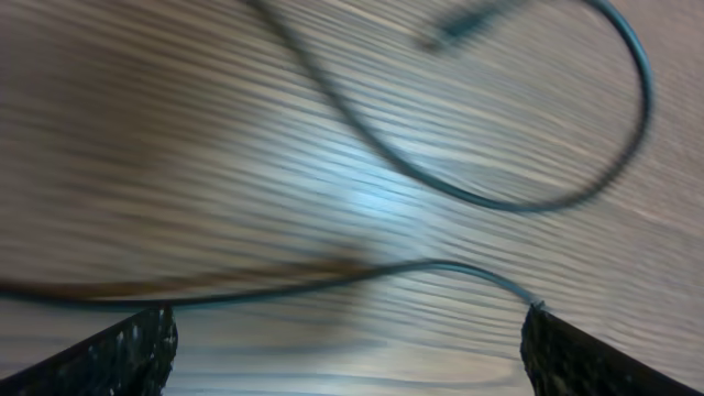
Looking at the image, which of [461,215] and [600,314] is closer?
[461,215]

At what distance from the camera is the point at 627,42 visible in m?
0.183

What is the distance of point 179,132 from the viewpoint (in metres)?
0.128

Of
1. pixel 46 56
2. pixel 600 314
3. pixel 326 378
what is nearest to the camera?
pixel 46 56

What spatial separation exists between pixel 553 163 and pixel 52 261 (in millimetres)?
213

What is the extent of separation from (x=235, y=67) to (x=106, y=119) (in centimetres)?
4.7

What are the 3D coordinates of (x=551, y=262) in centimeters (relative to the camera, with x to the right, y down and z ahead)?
(10.1, 3.2, 18.1)

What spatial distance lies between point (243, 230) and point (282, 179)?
0.024 m

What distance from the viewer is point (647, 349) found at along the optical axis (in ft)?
0.677

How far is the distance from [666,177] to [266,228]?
0.719 feet

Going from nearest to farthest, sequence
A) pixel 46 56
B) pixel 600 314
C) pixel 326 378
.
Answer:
pixel 46 56 < pixel 326 378 < pixel 600 314

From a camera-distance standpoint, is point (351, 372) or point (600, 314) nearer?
point (351, 372)

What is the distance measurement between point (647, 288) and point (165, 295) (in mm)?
249

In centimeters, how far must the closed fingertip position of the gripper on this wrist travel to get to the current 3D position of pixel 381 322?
6.6

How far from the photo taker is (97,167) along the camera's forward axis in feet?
0.398

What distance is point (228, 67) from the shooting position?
13.1cm

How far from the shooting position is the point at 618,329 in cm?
19.9

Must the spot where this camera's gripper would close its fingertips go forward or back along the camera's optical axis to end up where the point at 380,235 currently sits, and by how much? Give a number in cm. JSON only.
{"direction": "forward", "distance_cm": 5.8}

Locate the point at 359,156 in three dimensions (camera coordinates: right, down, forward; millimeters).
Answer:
(2, -17, 147)

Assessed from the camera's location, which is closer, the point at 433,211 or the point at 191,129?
the point at 191,129

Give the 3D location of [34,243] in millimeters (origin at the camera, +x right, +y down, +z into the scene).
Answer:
(-107, 15, 118)

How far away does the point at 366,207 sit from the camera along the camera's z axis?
0.150 meters

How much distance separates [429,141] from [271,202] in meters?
0.072

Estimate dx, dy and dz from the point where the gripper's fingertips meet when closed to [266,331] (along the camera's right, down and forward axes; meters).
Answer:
(-0.034, 0.019, 0.047)

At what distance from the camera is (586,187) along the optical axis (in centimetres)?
18.3

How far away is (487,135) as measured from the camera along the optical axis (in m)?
0.164

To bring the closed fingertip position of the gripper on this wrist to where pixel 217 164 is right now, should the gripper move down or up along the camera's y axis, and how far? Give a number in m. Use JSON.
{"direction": "up", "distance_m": 0.046}
